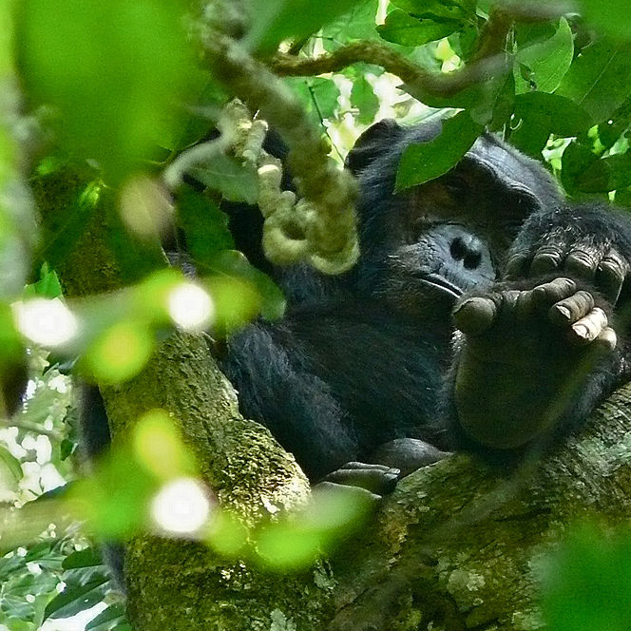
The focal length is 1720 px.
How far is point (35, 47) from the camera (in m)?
0.799
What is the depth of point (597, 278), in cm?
161.6
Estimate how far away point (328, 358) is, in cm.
188.4
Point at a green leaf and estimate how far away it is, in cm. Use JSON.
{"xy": [624, 170], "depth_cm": 186.3}
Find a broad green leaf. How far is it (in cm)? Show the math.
Pixel: (223, 259)
Edges: (180, 189), (268, 318)
Size in the image = sqrt((268 - 180)^2 + (318 - 189)^2) = 156 px
Real size ≈ 12.4 cm
Depth = focal length * real size / size in the image = 1720 * 12.4 / 156 = 136.7 cm
